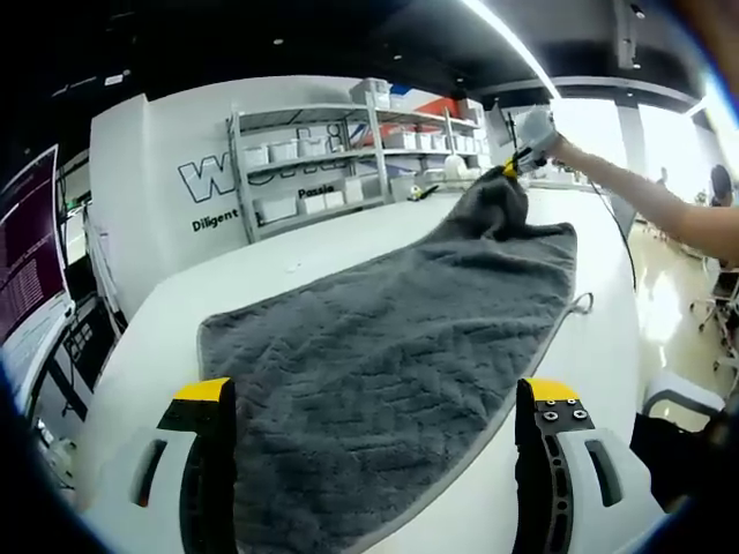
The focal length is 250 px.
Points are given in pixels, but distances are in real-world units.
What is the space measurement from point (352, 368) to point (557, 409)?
16.2cm

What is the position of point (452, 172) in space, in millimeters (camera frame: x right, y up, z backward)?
(467, 634, -1335)

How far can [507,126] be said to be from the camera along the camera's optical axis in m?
1.608

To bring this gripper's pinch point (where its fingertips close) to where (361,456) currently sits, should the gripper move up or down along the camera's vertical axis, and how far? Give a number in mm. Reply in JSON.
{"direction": "down", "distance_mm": 57}

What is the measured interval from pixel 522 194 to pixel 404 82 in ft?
13.423

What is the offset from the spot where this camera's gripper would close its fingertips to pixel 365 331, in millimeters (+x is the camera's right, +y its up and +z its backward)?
(-7, -5, -123)

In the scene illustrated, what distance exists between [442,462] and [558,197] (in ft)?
4.830

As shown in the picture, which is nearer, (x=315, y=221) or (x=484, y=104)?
(x=315, y=221)

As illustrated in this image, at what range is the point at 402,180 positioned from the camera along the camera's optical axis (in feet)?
9.026

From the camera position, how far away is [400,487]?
0.097 meters

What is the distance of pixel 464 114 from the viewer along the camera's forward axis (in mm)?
4124

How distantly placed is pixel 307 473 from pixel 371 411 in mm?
64

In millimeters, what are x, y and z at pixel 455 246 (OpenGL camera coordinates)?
(139, 53, -404)

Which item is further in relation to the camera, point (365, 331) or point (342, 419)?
point (365, 331)

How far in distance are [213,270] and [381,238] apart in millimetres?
556

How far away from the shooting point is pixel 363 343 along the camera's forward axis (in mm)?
230

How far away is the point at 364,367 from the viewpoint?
19.7 cm

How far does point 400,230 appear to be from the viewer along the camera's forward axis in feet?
2.281

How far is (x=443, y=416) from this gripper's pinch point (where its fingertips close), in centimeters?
6.6

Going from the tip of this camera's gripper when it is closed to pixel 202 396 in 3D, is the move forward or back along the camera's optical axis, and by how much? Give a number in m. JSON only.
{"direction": "back", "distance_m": 0.048}

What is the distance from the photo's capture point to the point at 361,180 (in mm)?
2806

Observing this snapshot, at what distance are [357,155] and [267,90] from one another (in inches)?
56.83

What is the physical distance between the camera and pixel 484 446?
11.4 centimetres

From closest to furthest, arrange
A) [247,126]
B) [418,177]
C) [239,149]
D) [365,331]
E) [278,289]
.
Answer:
[365,331] → [278,289] → [239,149] → [247,126] → [418,177]

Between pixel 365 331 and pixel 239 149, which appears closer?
pixel 365 331

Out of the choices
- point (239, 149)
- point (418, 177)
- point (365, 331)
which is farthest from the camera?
point (418, 177)

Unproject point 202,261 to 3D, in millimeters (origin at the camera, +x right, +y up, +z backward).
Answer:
(-1787, 167, -2087)
